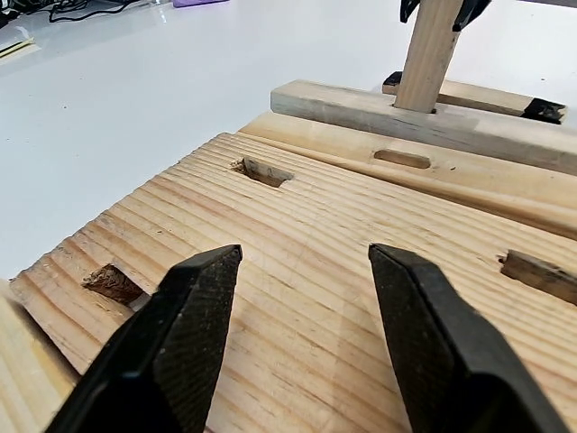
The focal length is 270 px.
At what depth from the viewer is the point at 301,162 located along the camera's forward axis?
6.47 inches

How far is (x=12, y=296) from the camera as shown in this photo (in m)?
0.12

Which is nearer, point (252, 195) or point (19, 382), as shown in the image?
point (19, 382)

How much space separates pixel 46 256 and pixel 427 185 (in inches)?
7.57

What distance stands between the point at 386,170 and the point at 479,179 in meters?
0.05

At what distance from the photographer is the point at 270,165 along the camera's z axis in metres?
0.17

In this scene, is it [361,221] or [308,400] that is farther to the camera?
[361,221]

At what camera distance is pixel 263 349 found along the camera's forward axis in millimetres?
96

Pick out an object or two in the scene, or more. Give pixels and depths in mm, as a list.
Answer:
- crossbar (431, 54): 171 mm

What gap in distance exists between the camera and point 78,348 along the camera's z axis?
97mm

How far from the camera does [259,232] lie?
13.0cm

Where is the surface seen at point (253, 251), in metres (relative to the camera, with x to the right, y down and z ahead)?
(-0.019, 0.008, 0.124)

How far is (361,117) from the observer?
19.8cm

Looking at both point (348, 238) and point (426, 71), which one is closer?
point (348, 238)

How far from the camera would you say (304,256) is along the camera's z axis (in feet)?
0.39

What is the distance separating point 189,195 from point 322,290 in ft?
0.30

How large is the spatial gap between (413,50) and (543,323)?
0.555 ft

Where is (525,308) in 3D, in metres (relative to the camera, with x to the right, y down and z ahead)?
(0.083, 0.027, 0.098)
